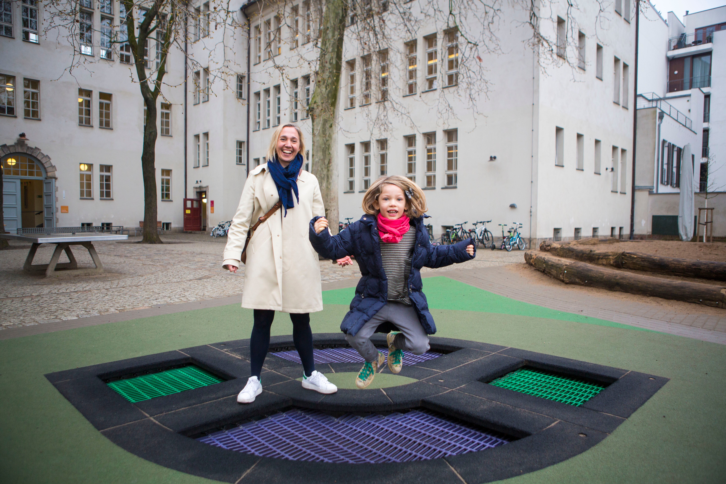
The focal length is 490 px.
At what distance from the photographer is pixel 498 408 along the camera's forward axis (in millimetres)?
3072

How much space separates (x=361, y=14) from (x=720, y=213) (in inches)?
898

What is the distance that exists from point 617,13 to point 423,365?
25.4m

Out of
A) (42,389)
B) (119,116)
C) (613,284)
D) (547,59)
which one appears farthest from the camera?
(119,116)

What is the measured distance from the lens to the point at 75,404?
3.13m

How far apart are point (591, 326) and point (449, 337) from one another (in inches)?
69.3

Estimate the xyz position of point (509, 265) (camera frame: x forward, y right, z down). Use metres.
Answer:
(12.50, 3.69, 0.60)

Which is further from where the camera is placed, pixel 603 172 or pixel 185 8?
pixel 603 172

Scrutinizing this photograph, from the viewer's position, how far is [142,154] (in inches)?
971

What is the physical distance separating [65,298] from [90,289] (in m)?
0.89

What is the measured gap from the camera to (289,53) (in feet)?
91.4

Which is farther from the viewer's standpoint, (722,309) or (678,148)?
(678,148)

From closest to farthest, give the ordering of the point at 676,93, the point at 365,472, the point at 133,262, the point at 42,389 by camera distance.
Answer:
the point at 365,472
the point at 42,389
the point at 133,262
the point at 676,93

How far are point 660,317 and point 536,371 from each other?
3133 mm

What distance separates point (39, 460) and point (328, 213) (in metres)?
10.6

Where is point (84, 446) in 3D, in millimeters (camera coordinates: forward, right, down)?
(2588, -1460, 1070)

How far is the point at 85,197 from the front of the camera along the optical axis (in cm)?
2858

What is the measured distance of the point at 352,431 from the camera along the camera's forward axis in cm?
294

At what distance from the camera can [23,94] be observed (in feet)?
86.2

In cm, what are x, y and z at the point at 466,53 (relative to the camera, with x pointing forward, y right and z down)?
(1978, 415, -753)

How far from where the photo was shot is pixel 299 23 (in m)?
27.4

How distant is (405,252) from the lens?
10.7ft

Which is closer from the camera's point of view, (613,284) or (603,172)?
(613,284)
